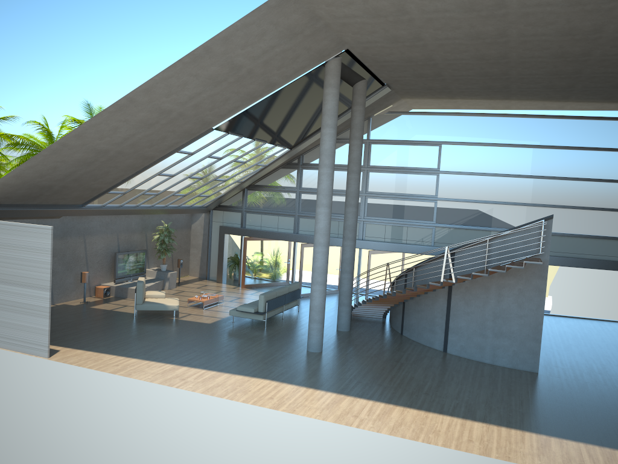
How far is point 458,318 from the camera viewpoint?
13188 millimetres

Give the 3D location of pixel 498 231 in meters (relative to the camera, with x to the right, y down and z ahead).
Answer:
(6.17, -0.03, 17.44)

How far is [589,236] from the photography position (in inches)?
666

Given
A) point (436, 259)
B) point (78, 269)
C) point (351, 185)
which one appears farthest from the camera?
point (78, 269)

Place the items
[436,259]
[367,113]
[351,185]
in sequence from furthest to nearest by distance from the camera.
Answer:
[367,113] > [351,185] > [436,259]

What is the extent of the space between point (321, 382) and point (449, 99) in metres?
10.9

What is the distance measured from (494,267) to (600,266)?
272 inches

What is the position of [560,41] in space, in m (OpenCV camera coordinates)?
(5.07, -3.83, 10.79)

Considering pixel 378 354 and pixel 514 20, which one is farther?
pixel 378 354

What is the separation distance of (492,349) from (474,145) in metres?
7.47

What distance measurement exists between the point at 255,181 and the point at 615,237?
40.7ft

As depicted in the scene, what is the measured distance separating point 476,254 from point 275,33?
6.90 meters

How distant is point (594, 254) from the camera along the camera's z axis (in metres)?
17.0

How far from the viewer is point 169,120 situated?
1202 centimetres

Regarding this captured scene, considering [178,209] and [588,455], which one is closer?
[588,455]

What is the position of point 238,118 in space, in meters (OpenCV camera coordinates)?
(-1.78, -2.86, 13.44)

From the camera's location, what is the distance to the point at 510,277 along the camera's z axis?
12.4 meters

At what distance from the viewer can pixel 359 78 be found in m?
14.2

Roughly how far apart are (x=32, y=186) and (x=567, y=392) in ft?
41.5

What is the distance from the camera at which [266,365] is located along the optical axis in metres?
11.6

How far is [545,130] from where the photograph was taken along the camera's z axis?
672 inches

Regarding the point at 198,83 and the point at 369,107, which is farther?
the point at 369,107

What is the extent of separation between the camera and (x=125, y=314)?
50.2 ft
